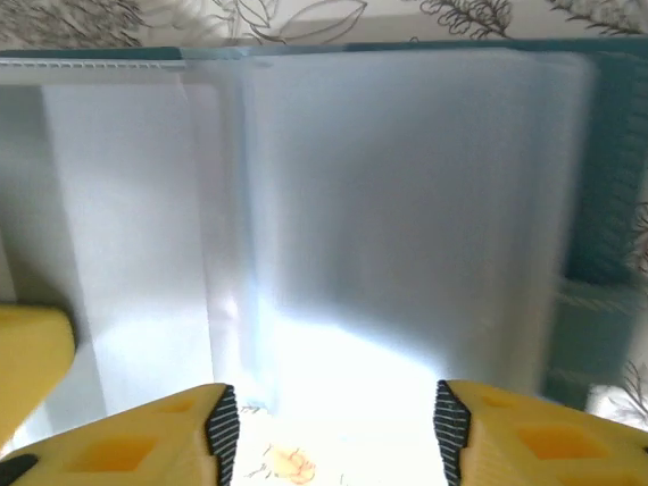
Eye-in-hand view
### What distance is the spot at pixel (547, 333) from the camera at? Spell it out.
Nine centimetres

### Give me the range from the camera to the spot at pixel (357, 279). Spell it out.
Ten centimetres

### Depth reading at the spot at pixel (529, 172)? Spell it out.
Eight centimetres

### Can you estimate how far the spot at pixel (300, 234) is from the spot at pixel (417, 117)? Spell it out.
Four centimetres

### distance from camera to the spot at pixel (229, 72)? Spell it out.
Ten centimetres

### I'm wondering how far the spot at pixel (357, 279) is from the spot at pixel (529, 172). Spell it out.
Four centimetres

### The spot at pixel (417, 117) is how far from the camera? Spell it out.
Eight centimetres

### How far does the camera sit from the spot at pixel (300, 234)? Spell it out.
Ten centimetres

